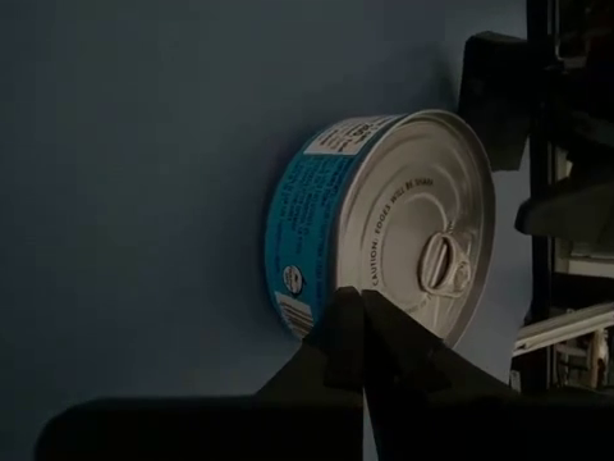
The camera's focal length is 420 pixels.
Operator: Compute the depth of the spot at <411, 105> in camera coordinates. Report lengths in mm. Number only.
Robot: 206
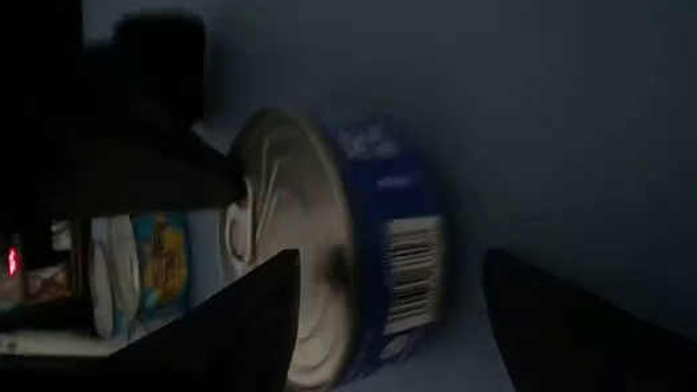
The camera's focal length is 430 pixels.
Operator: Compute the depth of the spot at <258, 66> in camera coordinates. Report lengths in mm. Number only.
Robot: 196
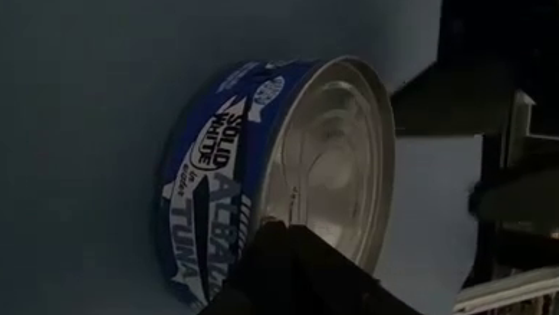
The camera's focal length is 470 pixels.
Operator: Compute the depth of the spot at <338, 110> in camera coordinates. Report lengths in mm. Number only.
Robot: 145
